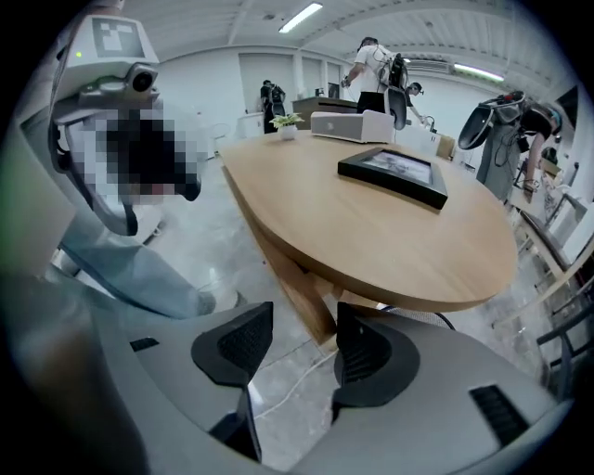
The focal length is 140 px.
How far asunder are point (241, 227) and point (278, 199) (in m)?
0.76

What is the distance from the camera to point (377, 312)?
0.233 ft

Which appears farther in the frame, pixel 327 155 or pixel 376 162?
pixel 327 155

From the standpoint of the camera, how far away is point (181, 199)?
1192mm

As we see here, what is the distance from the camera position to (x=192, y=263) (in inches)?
24.06

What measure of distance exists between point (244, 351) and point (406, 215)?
14.2 cm

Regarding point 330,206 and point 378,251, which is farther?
point 330,206

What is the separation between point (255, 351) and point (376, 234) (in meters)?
0.11

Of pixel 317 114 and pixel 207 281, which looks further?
pixel 207 281

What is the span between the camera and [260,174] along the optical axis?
163 mm

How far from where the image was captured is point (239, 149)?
35.2cm

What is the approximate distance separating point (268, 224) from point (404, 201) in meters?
0.11

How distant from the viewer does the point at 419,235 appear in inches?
3.02

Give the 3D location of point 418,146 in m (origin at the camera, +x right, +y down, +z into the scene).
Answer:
(1.680, -1.334, 1.511)

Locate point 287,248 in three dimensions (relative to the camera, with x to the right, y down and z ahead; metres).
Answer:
(-0.010, 0.007, 0.083)

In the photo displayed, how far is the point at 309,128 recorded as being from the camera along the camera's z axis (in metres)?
1.37

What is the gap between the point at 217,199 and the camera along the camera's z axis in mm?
1081
